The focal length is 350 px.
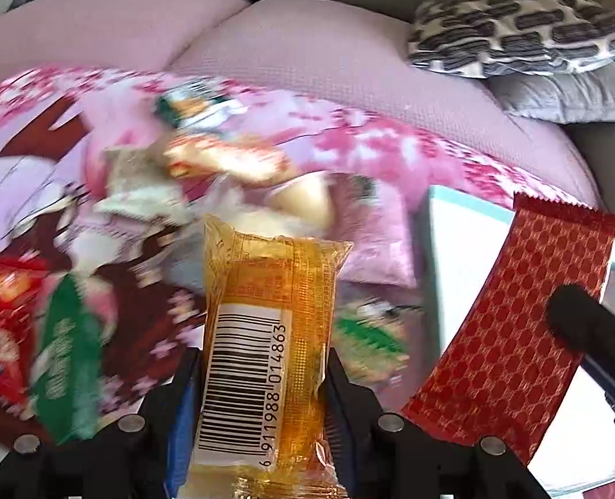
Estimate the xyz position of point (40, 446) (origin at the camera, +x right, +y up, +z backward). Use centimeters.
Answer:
(-6.1, -4.6, -5.5)

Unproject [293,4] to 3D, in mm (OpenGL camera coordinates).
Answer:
(-9, 542, -644)

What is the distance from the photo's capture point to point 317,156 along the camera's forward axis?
307 mm

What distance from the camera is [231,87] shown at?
1.157 feet

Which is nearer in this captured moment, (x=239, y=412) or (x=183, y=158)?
(x=239, y=412)

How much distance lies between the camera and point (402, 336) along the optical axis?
19.7 centimetres

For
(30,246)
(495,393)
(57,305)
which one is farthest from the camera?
(30,246)

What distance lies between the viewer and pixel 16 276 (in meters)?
0.142

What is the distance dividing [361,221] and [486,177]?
22.1 cm

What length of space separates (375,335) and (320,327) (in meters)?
0.090

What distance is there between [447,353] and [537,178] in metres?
0.385

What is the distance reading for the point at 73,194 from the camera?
0.220 meters

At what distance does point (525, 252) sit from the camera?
135mm

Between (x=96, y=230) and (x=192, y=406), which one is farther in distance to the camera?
(x=96, y=230)

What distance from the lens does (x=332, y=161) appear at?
30.6 centimetres

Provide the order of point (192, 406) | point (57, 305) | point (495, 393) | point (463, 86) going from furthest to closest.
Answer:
point (463, 86), point (57, 305), point (495, 393), point (192, 406)

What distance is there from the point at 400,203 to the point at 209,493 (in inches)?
8.46

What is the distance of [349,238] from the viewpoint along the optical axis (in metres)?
0.215

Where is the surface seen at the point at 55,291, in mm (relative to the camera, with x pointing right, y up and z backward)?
(-128, -21, -146)

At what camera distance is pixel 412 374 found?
0.669 ft

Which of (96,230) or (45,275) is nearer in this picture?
(45,275)

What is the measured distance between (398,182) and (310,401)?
0.249 meters

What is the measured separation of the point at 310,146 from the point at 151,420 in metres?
0.278
